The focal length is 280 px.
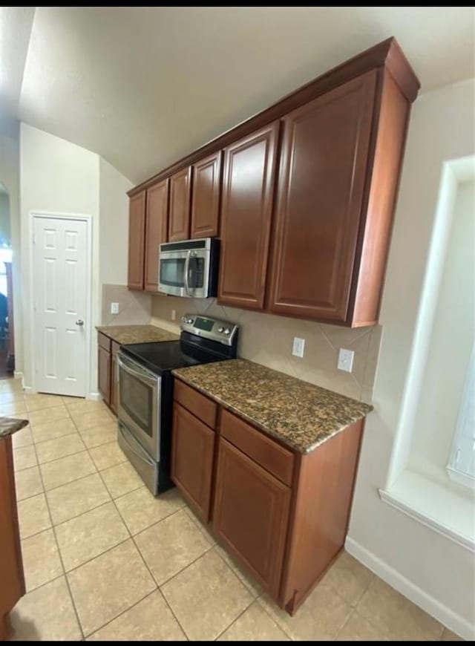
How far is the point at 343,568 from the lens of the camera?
1.51 m

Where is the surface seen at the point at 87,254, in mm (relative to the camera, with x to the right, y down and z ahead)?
(-1705, -783, 3143)

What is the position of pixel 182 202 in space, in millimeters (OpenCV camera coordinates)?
(-451, -996, 2277)

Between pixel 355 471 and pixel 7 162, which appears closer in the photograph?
pixel 355 471

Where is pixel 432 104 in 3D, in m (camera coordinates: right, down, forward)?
(0.88, -0.99, 1.24)

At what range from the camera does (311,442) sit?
1074 millimetres

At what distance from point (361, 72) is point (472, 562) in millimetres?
2154

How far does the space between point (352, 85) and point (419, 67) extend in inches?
11.1

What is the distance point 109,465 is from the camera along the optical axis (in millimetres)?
2227

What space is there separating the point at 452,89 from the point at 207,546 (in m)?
2.58

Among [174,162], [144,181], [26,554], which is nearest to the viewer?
[26,554]

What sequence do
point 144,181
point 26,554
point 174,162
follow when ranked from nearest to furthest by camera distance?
point 26,554, point 174,162, point 144,181

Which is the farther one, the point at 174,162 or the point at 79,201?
the point at 79,201

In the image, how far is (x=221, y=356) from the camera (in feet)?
7.30

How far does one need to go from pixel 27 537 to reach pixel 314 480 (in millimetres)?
1660

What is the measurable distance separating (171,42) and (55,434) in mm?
3059

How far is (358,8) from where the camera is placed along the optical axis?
1.02 meters

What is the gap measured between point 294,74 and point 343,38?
0.96 ft

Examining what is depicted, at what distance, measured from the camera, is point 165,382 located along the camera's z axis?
1.79m

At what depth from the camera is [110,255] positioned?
318 centimetres

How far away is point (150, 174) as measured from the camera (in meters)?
2.86

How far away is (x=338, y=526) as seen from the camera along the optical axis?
1511 millimetres

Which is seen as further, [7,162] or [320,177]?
[7,162]
